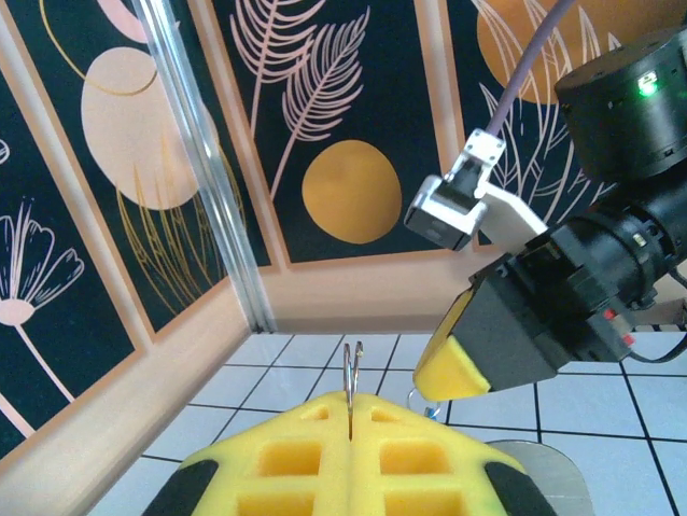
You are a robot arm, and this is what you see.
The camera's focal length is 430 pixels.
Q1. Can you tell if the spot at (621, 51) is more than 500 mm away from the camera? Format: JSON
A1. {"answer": false}

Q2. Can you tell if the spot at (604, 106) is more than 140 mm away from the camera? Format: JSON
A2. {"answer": true}

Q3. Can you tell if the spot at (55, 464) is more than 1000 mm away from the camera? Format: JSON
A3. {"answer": false}

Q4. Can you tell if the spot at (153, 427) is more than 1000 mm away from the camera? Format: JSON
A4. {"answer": false}

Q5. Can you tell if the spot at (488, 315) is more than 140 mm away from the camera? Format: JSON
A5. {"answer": true}

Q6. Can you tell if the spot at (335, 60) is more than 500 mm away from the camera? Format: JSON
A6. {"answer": true}

